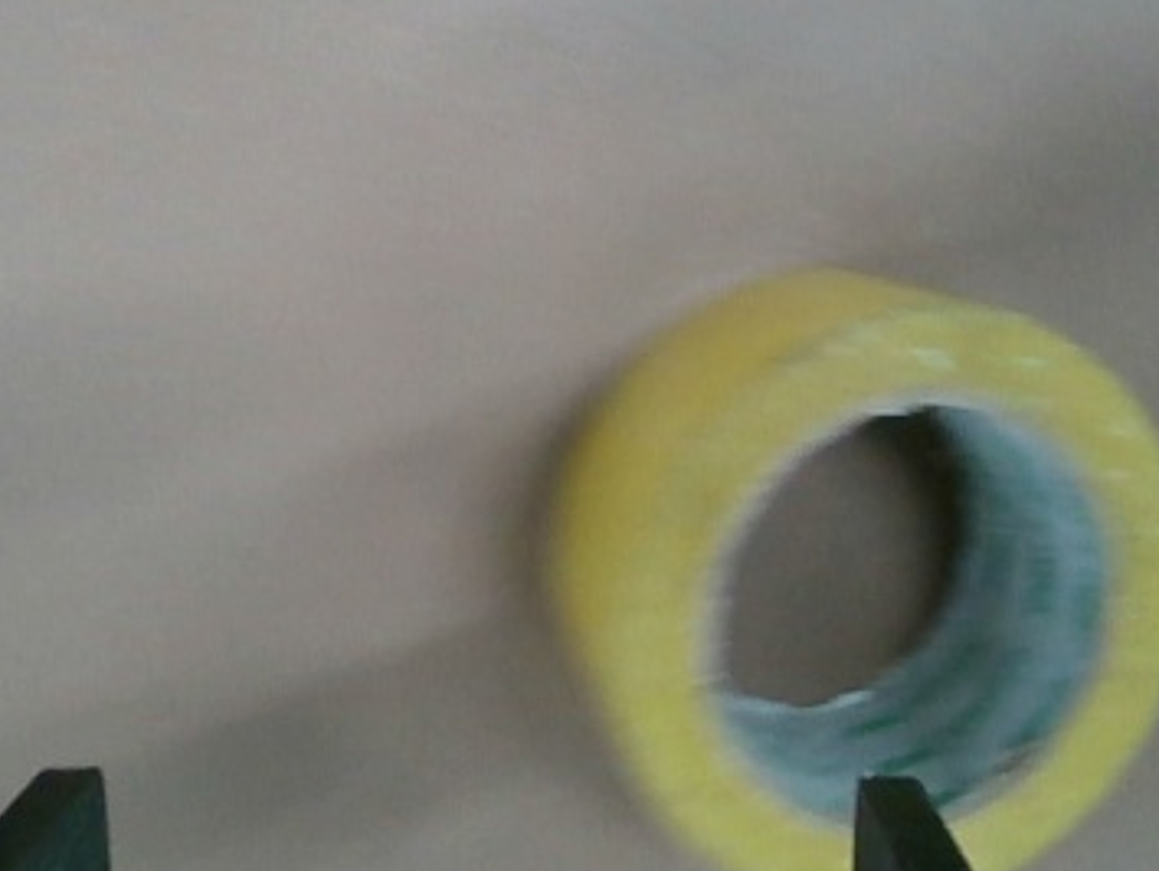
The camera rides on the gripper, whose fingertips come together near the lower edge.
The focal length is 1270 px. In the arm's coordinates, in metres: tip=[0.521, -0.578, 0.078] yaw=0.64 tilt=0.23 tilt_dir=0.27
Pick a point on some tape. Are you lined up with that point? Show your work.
Tape: pixel (630, 558)
Going straight down, the gripper lands at: (410, 614)
Gap right in the image ≈ 0.033 m
Gap up in the image ≈ 0.023 m
Image right, in the arm's axes = (cos(yaw), sin(yaw)) = (cos(0.64), sin(0.64)) = (0.802, 0.597)
Image up, in the arm's axes = (-sin(yaw), cos(yaw)) = (-0.597, 0.802)
Move = gap right × image right + gap up × image up = 0.033 × (0.802, 0.597) + 0.023 × (-0.597, 0.802) = (0.013, 0.038) m
New position = tip + move = (0.521, -0.578) + (0.013, 0.038) = (0.534, -0.540) m
Length of the move = √(0.013² + 0.038²) = 0.040 m
Lined up (within 0.02 m)? 0.040 ≥ 0.02, so no
